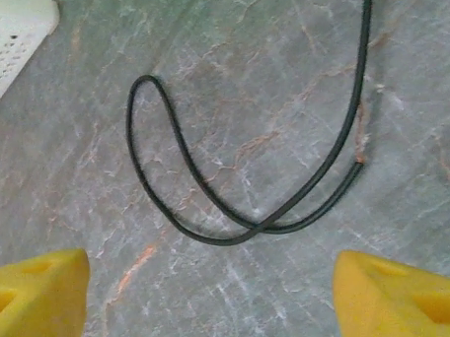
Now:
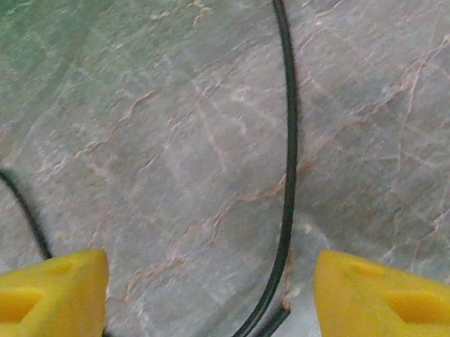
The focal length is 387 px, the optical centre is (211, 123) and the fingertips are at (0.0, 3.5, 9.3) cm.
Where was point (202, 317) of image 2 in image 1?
[292, 180]
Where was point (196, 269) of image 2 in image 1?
[289, 138]
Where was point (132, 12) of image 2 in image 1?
out of view
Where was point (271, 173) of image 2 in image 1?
[352, 49]
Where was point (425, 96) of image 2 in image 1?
out of view
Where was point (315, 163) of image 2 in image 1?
[392, 33]
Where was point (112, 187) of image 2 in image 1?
[228, 78]
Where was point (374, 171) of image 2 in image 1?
[447, 33]
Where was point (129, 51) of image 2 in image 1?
out of view
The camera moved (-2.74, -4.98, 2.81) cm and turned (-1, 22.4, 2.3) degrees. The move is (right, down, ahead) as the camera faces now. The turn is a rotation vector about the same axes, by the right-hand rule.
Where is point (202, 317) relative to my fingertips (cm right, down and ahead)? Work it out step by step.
Match in image 1: (292, 180)
Lens distortion: small
Corrected for the turn = (292, 180) rotated by (1, -22.4, -2.3) degrees = (141, 173)
Disparity in y = 173 - 317 = -144 px
Pixels from centre = 173 - 123 = 50 px
Depth = (focal length × move down - pixels from centre × move ahead) / disparity = (387 × (-4.98) - 50 × 2.81) / (-144) = (-1927.26 - 140.5) / (-144) = -2067.76 / (-144) = 14.4 cm
Right of the camera = (x - centre x) × depth / focal length = (202 - 211) × 14.4 / 387 = -0.3 cm
Down from the camera = (y - centre y) × depth / focal length = (317 - 123) × 14.4 / 387 = 7.2 cm
From the fingertips = (right, down, depth) - fingertips = (-0.3, 7.2, 14.4) - (0.0, 3.5, 9.3) = (-0.3, 3.7, 5.1) cm
Between the fingers? no
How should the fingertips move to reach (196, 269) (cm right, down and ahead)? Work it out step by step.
Match in image 1: (289, 138)
Lens distortion: small
Corrected for the turn = (289, 138) rotated by (1, -22.4, -2.3) degrees = (136, 131)
Disparity in y = 131 - 269 = -138 px
Pixels from centre = 131 - 123 = 8 px
Depth = (focal length × move down - pixels from centre × move ahead) / disparity = (387 × (-4.98) - 8 × 2.81) / (-138) = (-1927.26 - 22.48) / (-138) = -1949.74 / (-138) = 14.1 cm
Right of the camera = (x - centre x) × depth / focal length = (196 - 211) × 14.1 / 387 = -0.5 cm
Down from the camera = (y - centre y) × depth / focal length = (269 - 123) × 14.1 / 387 = 5.3 cm
From the fingertips = (right, down, depth) - fingertips = (-0.5, 5.3, 14.1) - (0.0, 3.5, 9.3) = (-0.5, 1.8, 4.8) cm
Between the fingers? no
